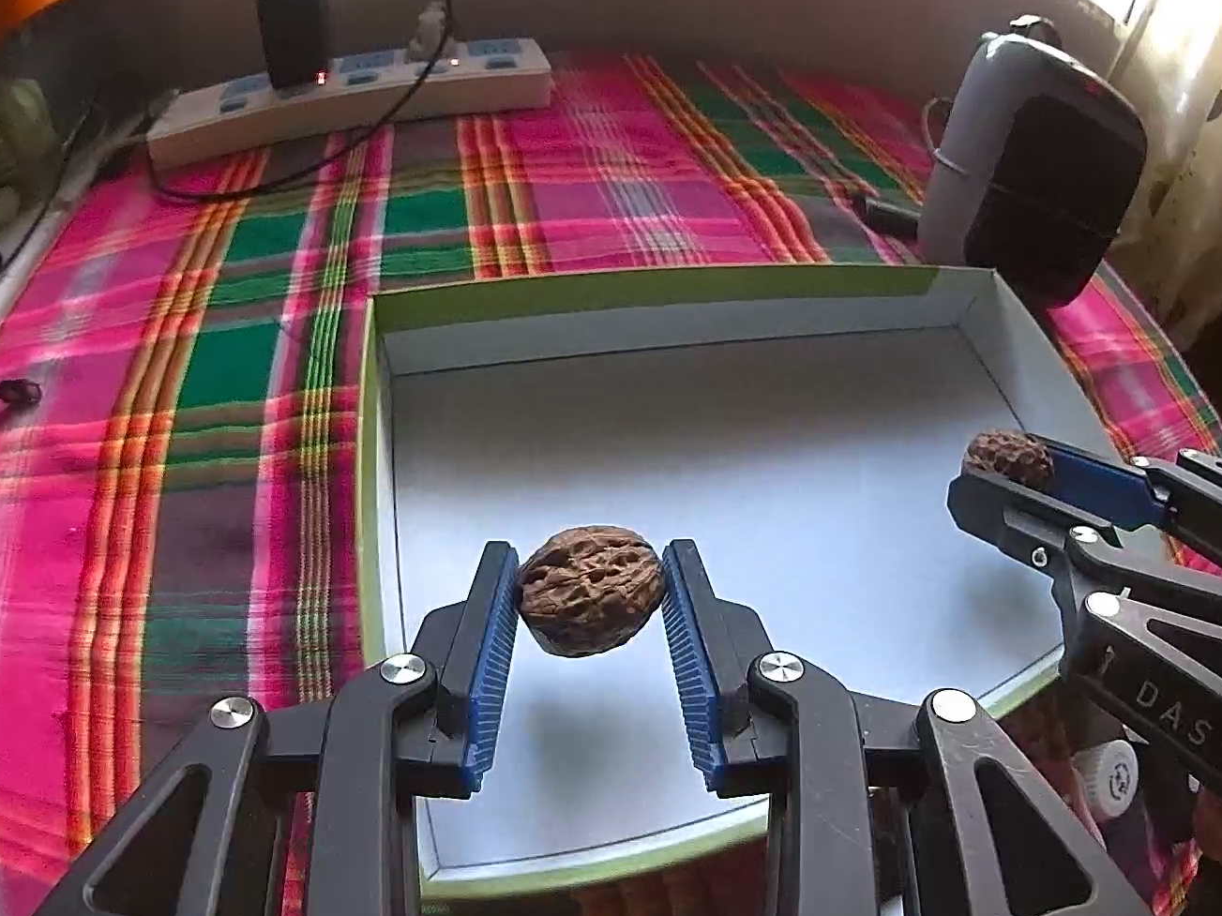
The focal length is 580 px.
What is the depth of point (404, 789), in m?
0.063
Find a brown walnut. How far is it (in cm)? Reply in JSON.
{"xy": [591, 602], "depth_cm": 10.5}
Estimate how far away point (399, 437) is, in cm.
16.3
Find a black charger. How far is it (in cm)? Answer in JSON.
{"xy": [294, 22], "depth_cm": 24.4}
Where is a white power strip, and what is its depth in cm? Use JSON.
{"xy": [354, 97], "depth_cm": 27.3}
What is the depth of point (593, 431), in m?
0.171
